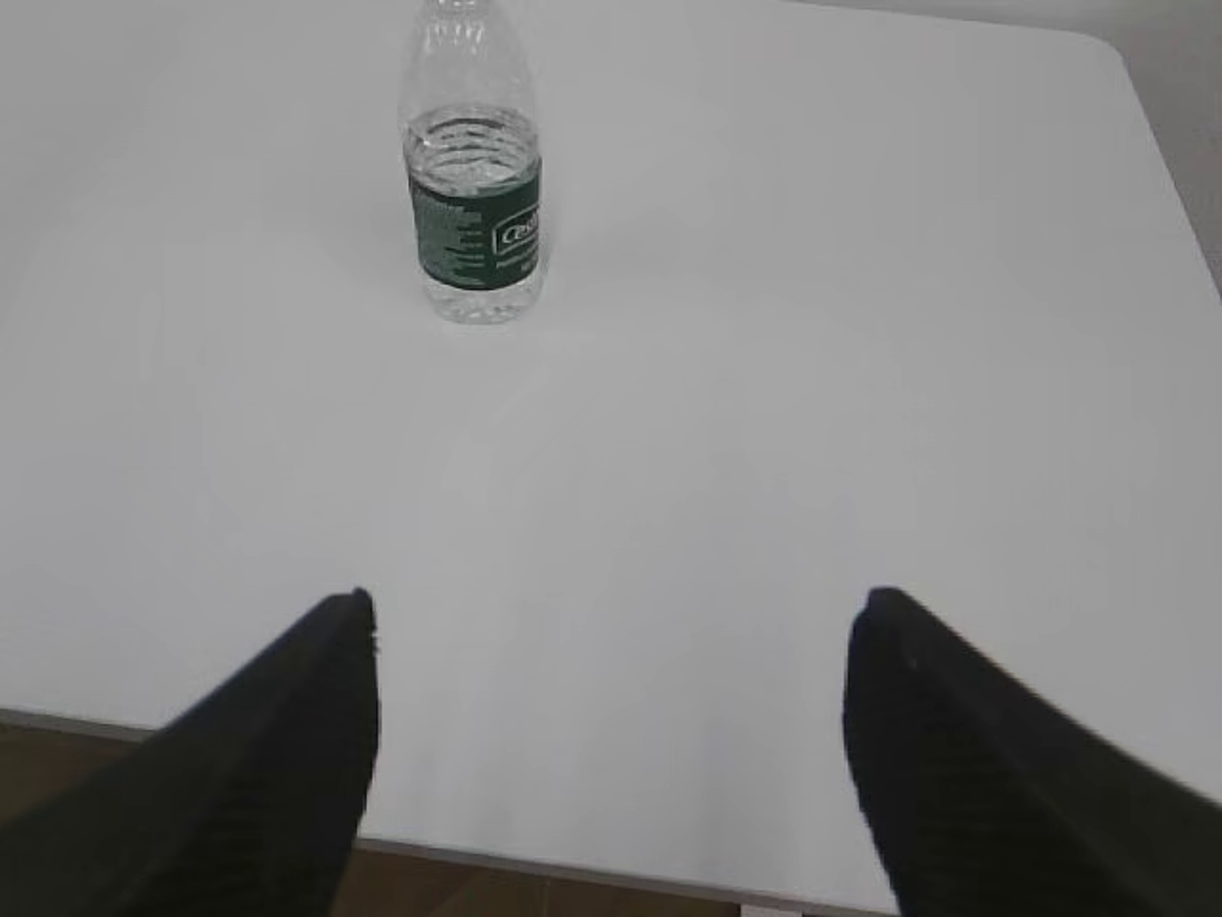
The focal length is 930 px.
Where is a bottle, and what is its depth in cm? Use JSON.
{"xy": [468, 132], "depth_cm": 38.8}
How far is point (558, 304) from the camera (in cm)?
47.6
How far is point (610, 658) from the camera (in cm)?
36.1
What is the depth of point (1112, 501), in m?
0.422
